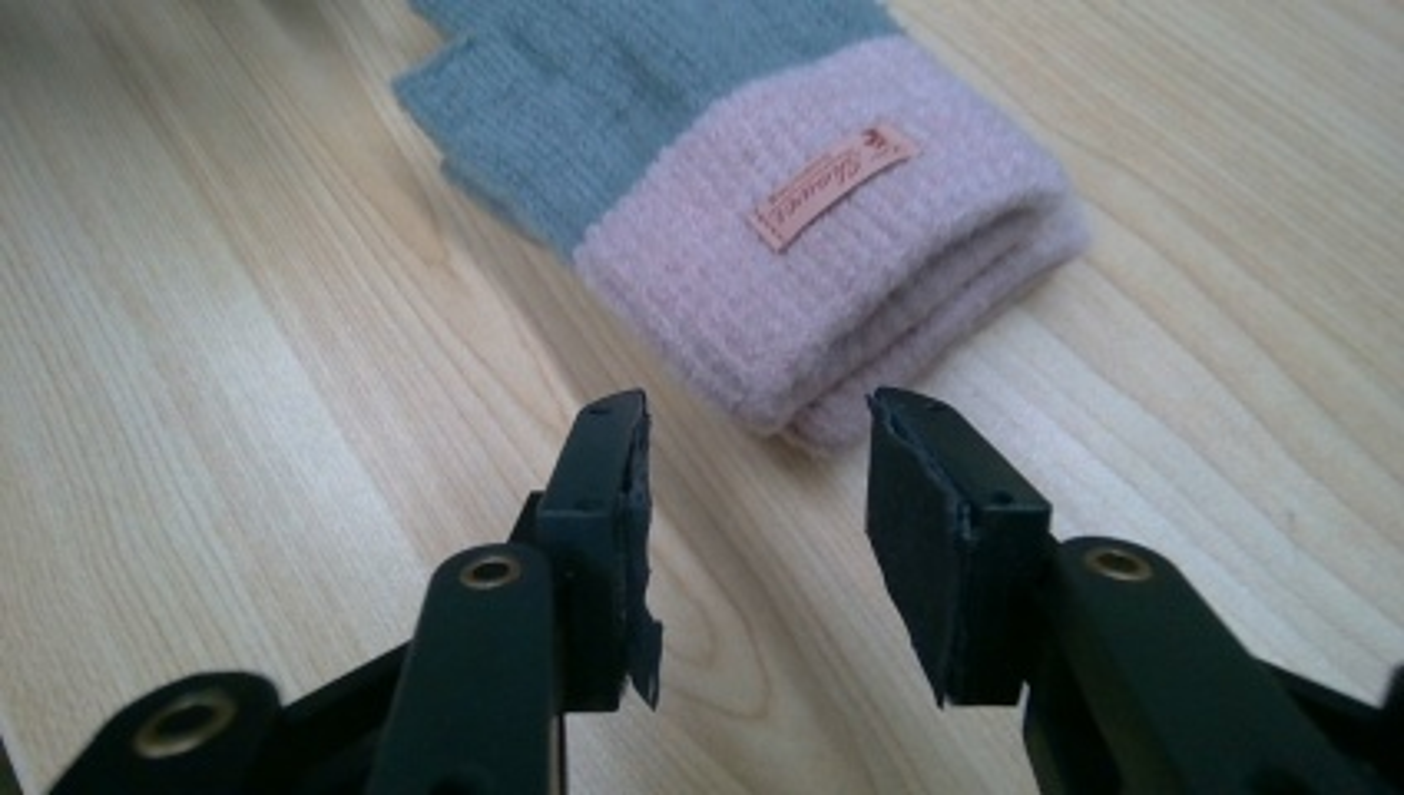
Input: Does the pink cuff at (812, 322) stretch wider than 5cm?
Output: yes
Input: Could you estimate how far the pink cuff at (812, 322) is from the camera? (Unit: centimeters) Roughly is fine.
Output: about 12cm
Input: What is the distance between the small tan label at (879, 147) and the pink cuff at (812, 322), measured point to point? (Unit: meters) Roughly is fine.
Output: about 0.04m
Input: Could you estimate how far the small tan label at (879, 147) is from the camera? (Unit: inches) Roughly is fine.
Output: about 5in
